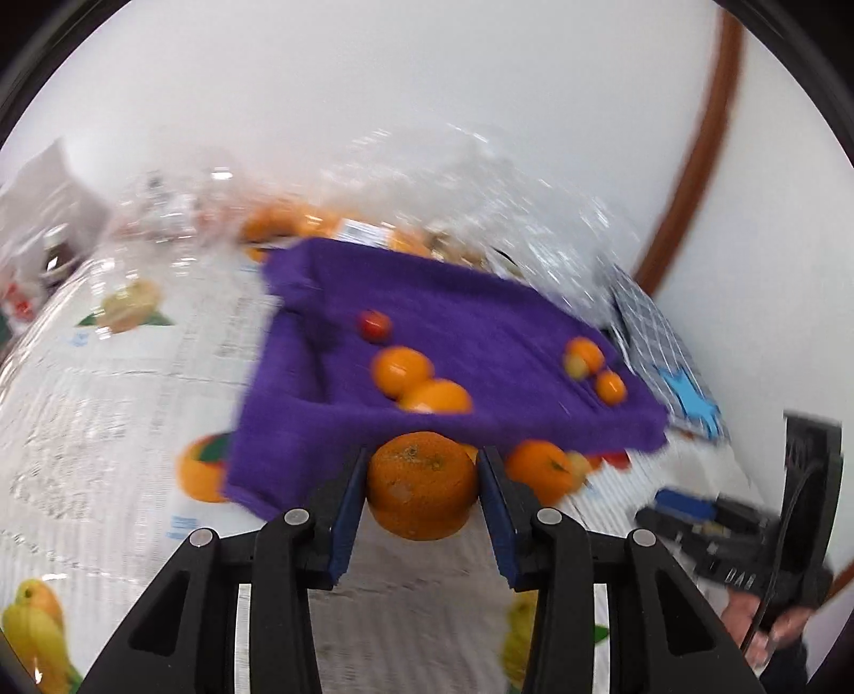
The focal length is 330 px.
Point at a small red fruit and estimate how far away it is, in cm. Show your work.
Pixel: (376, 325)
Opposite edges: (359, 319), (390, 334)
Size in pixels = √((390 - 359)² + (334 - 319)²) = 34 px
Actual size ≈ 2.5 cm
Depth = focal length × actual size / size in pixels = 330 × 2.5 / 34 = 24.3 cm
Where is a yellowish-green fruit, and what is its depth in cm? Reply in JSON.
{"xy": [576, 367], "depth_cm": 29.0}
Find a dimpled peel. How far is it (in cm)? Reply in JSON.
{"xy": [421, 494], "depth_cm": 9.8}
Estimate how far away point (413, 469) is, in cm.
10.3
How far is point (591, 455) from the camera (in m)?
0.23
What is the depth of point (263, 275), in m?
0.26
